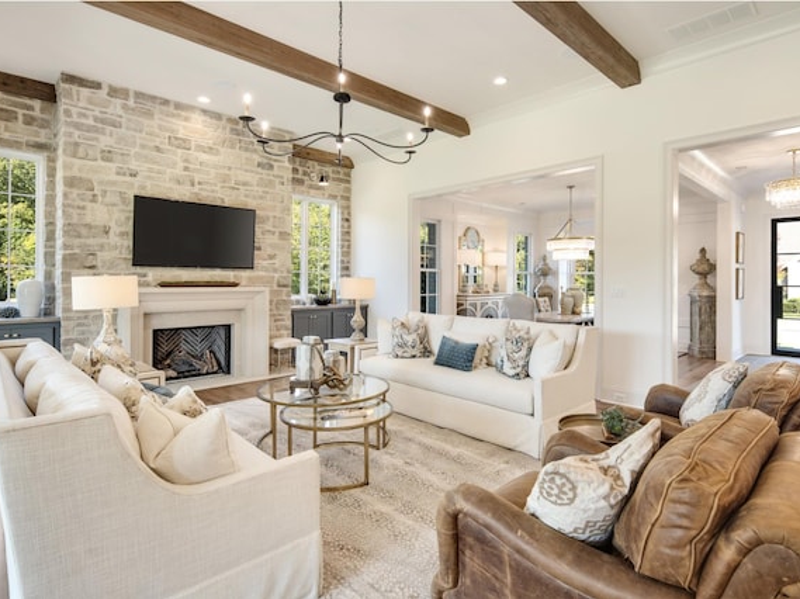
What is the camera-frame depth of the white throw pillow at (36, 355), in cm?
248.8
